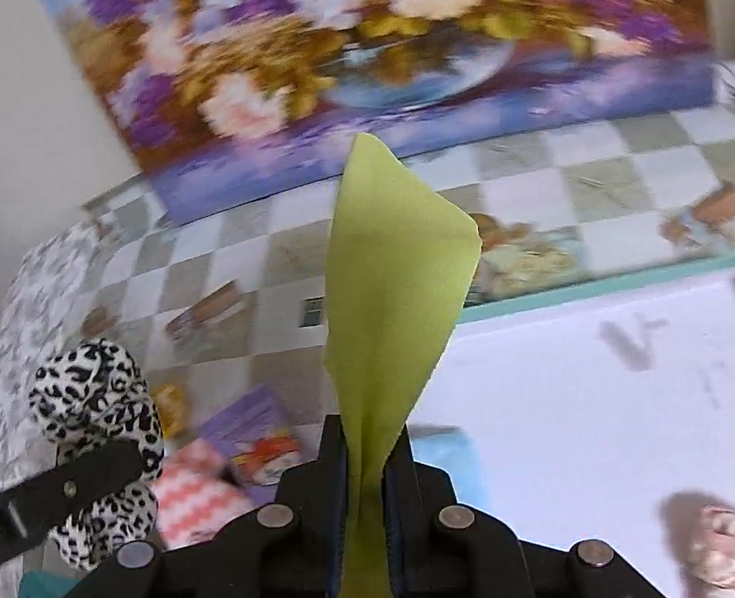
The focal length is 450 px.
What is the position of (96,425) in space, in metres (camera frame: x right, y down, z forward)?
(-0.111, 0.051, 0.157)

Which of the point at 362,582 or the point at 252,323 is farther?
the point at 252,323

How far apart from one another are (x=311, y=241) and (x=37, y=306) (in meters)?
0.493

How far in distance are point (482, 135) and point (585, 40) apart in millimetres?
130

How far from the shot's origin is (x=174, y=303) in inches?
16.82

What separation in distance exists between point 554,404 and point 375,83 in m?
0.289

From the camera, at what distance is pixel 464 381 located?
280 millimetres

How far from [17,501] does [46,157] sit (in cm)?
64.4

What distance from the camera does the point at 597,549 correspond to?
6.3 cm

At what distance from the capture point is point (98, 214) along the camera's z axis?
1.799 ft

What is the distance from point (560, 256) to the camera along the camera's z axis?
0.299m

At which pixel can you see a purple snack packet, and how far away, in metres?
(255, 439), 0.287 metres

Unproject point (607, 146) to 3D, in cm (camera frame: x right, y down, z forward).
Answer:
(20.2, -12.9, 32.7)

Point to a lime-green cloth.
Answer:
[388, 321]

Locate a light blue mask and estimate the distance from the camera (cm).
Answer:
(450, 450), 24.4 cm

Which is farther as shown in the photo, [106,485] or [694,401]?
[694,401]

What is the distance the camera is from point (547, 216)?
31.8 centimetres

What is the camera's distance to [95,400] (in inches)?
6.15

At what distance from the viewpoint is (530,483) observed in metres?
0.234
